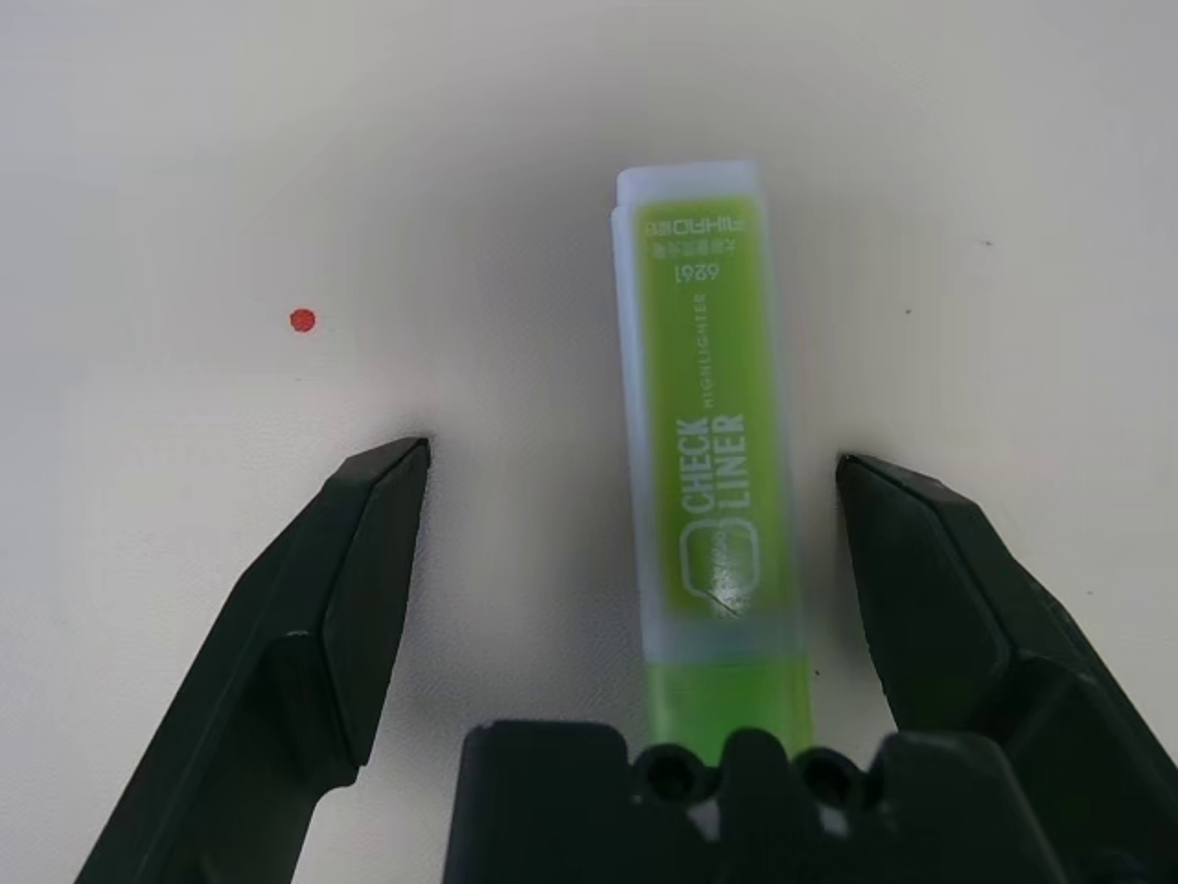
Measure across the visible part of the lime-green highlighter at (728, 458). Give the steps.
Real size ≈ 2.2 cm
Opposite edges: (632, 468), (780, 454)
Size in pixels = √((780 - 632)² + (468 - 454)²) = 149 px
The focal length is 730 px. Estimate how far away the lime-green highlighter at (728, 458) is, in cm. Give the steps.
Depth = focal length · real size / size in pixels = 730 · 2.2 / 149 = 10.8 cm
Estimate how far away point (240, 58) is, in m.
0.13
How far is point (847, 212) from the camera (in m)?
0.12
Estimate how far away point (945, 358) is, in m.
0.12
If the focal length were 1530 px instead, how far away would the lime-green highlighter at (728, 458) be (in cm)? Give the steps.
Depth = focal length · real size / size in pixels = 1530 · 2.2 / 149 = 22.6 cm
